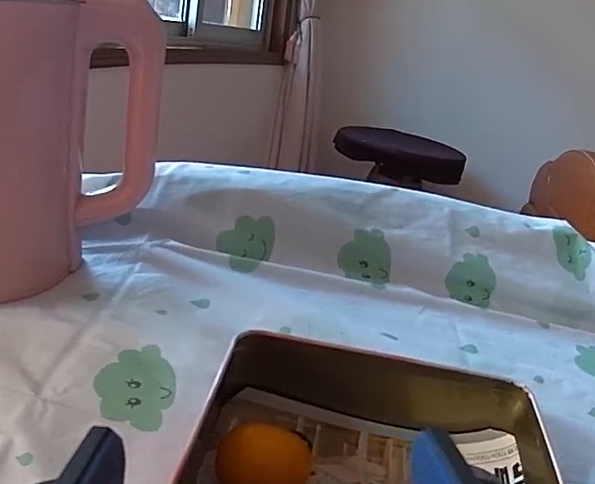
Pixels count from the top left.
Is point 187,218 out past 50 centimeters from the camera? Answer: Nope.
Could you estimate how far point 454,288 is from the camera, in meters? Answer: I'd estimate 0.397 meters.
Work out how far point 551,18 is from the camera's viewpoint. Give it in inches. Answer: I'd estimate 80.9 inches.
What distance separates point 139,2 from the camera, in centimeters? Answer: That's 29.3 centimeters.
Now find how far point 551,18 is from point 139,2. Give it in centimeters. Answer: 243.8 centimeters or so.
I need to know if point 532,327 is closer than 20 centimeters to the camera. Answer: Nope.
